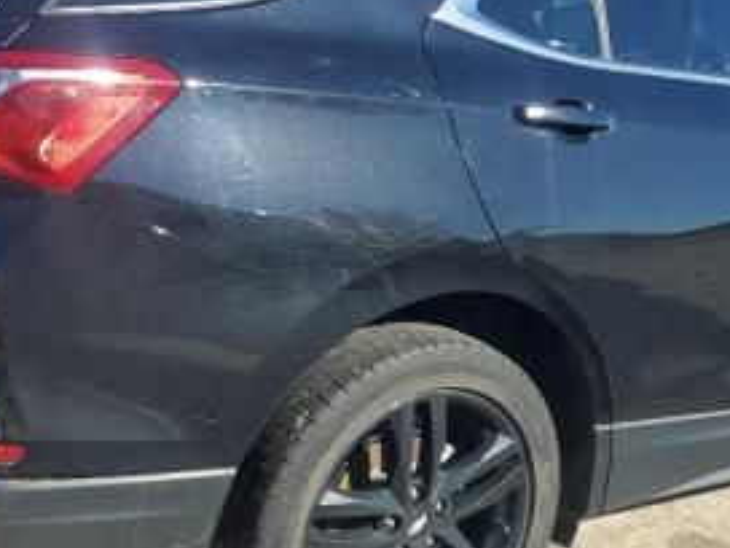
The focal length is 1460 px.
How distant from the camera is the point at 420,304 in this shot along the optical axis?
3.15 metres

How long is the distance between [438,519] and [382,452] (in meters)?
0.21

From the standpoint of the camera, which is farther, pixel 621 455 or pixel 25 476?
pixel 621 455

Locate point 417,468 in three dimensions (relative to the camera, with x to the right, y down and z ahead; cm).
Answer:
(12, 43, 319)

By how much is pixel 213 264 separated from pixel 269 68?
397mm

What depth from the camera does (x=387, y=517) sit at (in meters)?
3.15

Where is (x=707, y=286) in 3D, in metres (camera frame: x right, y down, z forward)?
(0.83, 0.03, 3.50)

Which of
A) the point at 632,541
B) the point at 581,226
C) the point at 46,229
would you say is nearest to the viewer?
the point at 46,229

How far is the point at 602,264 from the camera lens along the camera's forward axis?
3.27m

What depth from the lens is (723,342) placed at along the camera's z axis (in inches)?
142

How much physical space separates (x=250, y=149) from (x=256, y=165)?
0.10 feet

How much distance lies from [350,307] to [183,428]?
0.41 meters

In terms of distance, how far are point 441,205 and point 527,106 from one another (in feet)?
1.11

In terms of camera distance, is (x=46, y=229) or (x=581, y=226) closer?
(x=46, y=229)

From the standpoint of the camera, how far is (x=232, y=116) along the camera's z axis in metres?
2.74

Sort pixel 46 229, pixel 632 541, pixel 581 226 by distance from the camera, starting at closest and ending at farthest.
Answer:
pixel 46 229 < pixel 581 226 < pixel 632 541

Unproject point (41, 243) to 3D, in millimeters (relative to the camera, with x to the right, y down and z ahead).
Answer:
(-566, -54, 2597)

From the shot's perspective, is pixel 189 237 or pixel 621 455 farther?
pixel 621 455

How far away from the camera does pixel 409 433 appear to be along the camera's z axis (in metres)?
3.10

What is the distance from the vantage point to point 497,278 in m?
3.11

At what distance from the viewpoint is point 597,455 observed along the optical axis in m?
3.46

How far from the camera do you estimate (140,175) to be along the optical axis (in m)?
2.65

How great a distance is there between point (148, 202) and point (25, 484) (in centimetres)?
56
